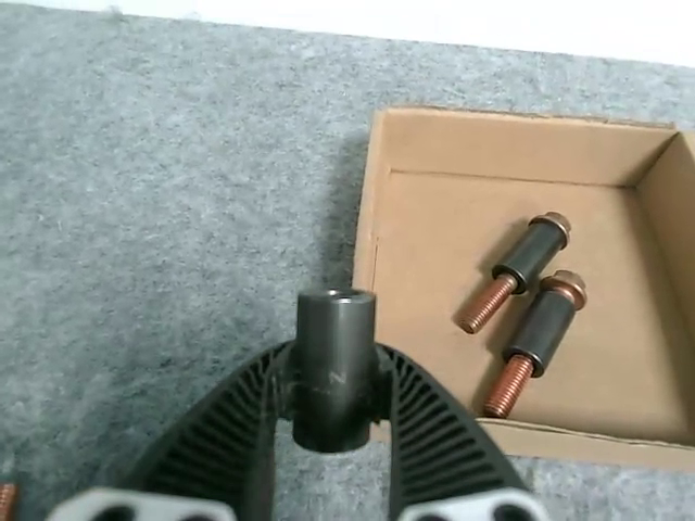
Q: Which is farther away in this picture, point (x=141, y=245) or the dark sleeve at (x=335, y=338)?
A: point (x=141, y=245)
